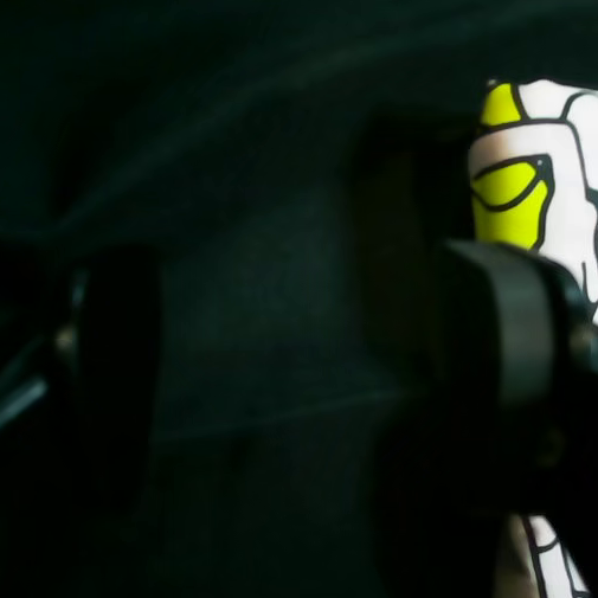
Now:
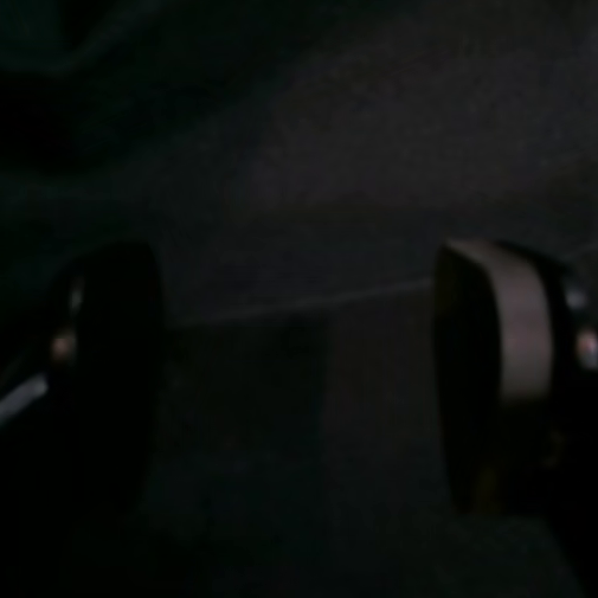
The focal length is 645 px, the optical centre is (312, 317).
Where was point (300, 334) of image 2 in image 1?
[242, 449]
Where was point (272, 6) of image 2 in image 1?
[217, 183]
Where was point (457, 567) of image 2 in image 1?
out of view
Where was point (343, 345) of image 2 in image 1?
[279, 457]
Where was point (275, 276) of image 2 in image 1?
[220, 400]
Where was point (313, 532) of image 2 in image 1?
out of view
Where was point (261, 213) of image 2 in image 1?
[207, 347]
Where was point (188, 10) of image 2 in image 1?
[149, 187]
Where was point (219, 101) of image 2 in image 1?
[173, 257]
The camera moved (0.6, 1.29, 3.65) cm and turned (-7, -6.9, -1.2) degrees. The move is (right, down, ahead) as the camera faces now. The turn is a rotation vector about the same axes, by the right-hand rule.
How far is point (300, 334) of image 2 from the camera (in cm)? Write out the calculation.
In image 1: (242, 449)
Lens distortion: small
Corrected for the turn = (242, 449) rotated by (7, 6.9, 1.2) degrees = (319, 367)
Disparity in y = 367 − 334 = 33 px
Pixels from centre = 367 − 317 = 50 px
Depth = (focal length × move down − pixels from centre × move ahead) / disparity = (645 × 1.29 − 50 × 3.65) / 33 = (832.05 − 182.5) / 33 = 649.55 / 33 = 19.7 cm
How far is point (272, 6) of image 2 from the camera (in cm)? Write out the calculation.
In image 1: (217, 183)
Lens distortion: small
Corrected for the turn = (217, 183) rotated by (7, 6.9, 1.2) degrees = (297, 99)
Disparity in y = 99 − 6 = 93 px
Pixels from centre = 99 − 317 = -218 px
Depth = (focal length × move down − pixels from centre × move ahead) / disparity = (645 × 1.29 − (-218) × 3.65) / 93 = (832.05 − (-795.7)) / 93 = 1627.75 / 93 = 17.5 cm
